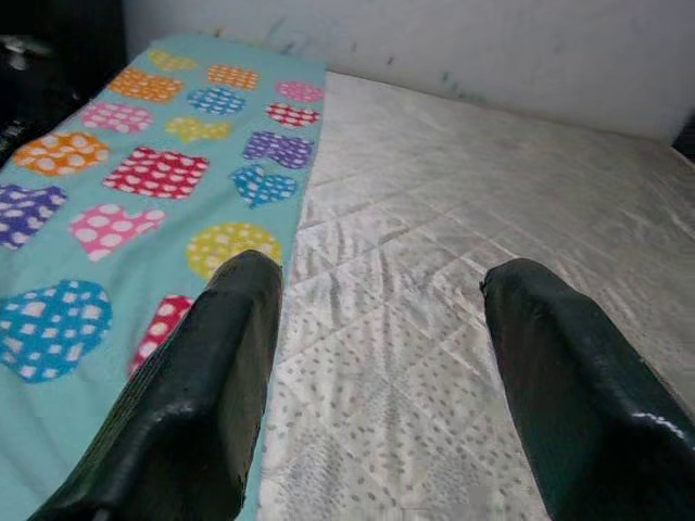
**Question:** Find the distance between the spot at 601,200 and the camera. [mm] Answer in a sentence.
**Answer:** The spot at 601,200 lies at roughly 1103 mm from the camera.

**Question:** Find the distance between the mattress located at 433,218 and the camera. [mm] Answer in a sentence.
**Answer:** The mattress located at 433,218 lies at roughly 856 mm from the camera.

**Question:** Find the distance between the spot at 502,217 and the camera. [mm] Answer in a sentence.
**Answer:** The spot at 502,217 lies at roughly 920 mm from the camera.

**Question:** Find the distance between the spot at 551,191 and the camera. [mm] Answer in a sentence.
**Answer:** The spot at 551,191 lies at roughly 1075 mm from the camera.

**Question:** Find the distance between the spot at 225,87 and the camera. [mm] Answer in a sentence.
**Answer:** The spot at 225,87 lies at roughly 1095 mm from the camera.

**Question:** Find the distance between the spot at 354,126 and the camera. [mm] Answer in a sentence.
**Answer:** The spot at 354,126 lies at roughly 1111 mm from the camera.

